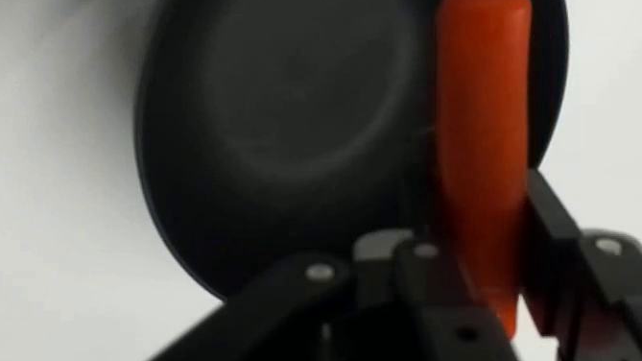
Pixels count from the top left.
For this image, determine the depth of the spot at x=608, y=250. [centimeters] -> 12.3 centimetres
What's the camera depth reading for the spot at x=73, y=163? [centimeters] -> 28.6 centimetres
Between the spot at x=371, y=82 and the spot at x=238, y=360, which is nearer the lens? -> The spot at x=238, y=360
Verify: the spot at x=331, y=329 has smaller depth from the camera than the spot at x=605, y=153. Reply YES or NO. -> YES
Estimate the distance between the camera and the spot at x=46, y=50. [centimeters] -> 26.2 centimetres
